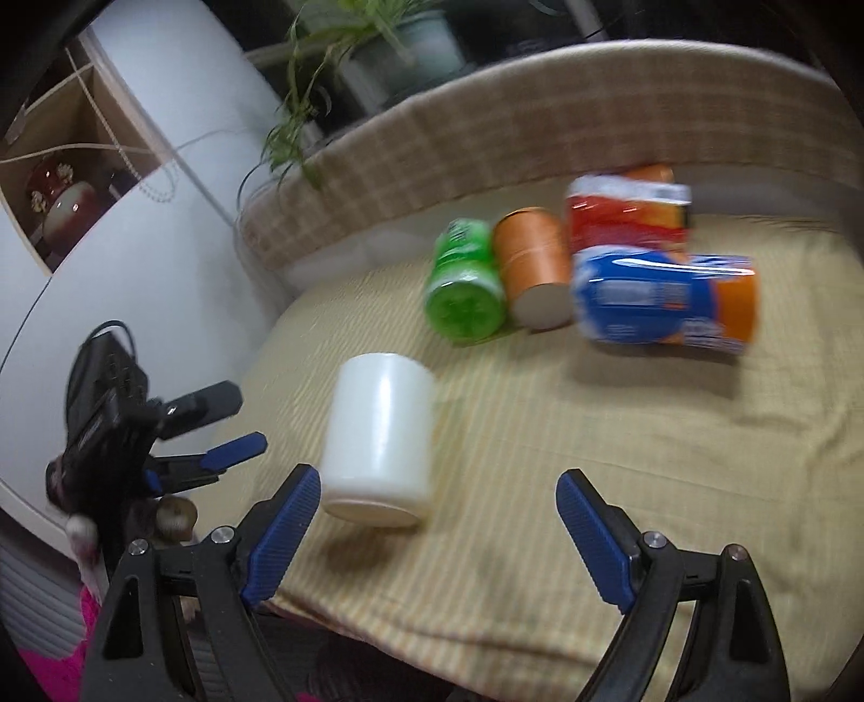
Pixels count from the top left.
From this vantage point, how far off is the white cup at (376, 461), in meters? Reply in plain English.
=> Along the camera's viewing axis, the white cup at (376, 461) is 0.165 m out.
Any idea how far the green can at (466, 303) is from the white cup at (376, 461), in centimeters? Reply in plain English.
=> The distance separating the green can at (466, 303) and the white cup at (376, 461) is roughly 13.3 cm.
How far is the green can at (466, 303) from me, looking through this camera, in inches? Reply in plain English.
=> In camera coordinates, the green can at (466, 303) has a depth of 9.4 in.
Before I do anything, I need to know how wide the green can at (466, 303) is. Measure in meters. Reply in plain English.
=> Width-wise, the green can at (466, 303) comes in at 0.053 m.
